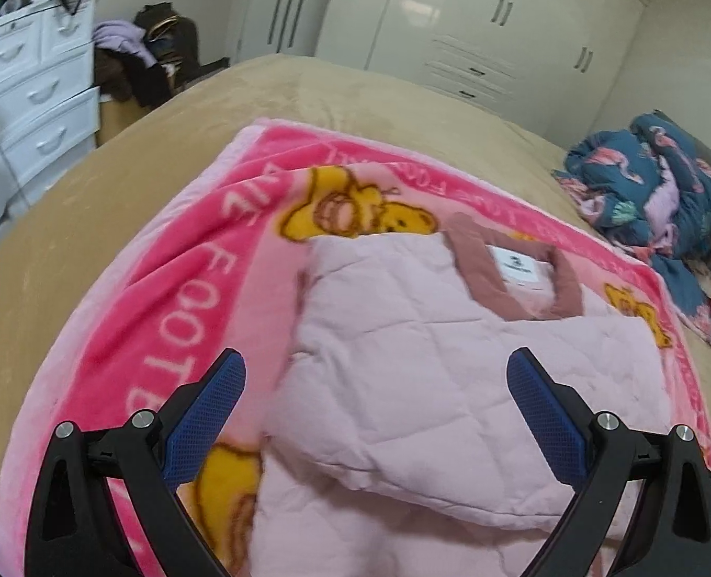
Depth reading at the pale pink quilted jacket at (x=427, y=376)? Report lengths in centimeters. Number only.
21.4
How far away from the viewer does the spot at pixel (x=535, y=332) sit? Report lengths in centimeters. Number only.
29.7
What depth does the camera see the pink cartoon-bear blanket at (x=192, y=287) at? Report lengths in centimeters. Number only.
28.0
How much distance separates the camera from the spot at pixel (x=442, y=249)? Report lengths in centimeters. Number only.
36.9
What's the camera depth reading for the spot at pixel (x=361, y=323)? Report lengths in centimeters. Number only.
23.7
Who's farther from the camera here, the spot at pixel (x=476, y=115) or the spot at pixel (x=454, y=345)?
spot at pixel (x=476, y=115)
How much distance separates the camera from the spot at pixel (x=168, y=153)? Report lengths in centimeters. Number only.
42.9
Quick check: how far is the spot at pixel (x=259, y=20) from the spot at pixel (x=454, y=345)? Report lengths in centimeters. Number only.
322.2
